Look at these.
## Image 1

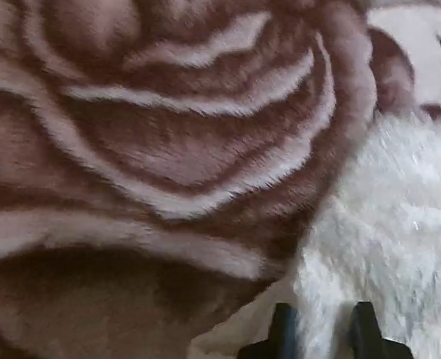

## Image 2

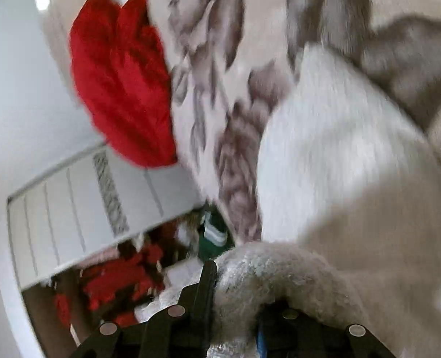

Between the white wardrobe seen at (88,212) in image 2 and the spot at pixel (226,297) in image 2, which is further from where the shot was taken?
The white wardrobe seen at (88,212) in image 2 sits farther back.
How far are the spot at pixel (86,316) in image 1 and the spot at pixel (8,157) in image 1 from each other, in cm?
Estimated: 8.2 cm.
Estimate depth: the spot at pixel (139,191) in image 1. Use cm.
It's about 17.3 cm away.
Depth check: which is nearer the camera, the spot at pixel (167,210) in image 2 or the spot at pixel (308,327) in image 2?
Looks like the spot at pixel (308,327) in image 2.
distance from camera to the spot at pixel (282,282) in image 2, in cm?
It's roughly 8.3 cm from the lens.
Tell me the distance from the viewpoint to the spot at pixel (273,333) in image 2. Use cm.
6.5 cm or so.
